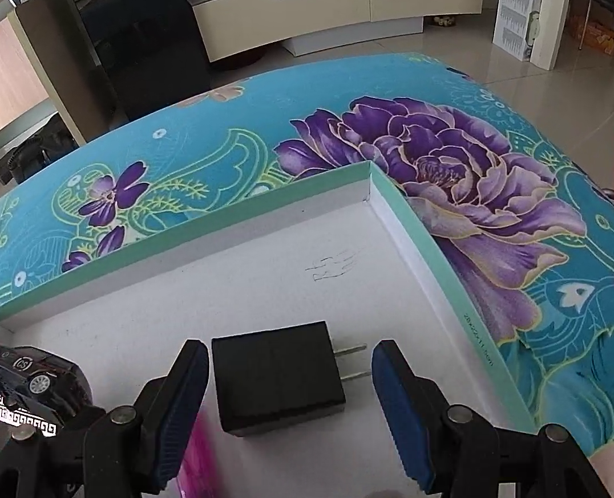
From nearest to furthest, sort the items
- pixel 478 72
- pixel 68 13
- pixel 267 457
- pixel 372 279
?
pixel 267 457
pixel 372 279
pixel 68 13
pixel 478 72

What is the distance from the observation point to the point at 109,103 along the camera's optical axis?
3.769 feet

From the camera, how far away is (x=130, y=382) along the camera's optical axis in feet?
0.535

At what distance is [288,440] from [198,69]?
1.188 meters

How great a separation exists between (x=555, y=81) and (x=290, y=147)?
4.961ft

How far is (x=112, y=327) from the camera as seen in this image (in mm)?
183

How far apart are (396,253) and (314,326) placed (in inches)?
2.83

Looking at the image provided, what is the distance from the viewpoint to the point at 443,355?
0.154m

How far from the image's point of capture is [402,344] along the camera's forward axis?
161 mm

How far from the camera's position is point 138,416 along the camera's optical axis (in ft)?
0.231

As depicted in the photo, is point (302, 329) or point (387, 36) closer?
point (302, 329)

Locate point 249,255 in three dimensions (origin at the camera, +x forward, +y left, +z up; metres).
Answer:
(0.200, 0.033, -0.004)

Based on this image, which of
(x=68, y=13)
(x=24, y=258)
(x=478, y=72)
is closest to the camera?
(x=24, y=258)

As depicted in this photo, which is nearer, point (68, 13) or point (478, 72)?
point (68, 13)

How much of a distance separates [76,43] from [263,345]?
1.327 metres

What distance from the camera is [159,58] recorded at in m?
0.946

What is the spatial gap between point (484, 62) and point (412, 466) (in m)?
1.539

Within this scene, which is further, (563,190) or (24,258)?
(24,258)

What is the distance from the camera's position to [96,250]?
0.720 feet

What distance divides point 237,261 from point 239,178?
68mm

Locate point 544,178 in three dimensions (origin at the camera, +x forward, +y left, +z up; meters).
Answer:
(0.207, -0.171, 0.052)

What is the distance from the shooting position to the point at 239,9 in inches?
37.14

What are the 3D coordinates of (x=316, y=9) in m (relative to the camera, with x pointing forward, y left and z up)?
(1.037, -0.048, 0.856)
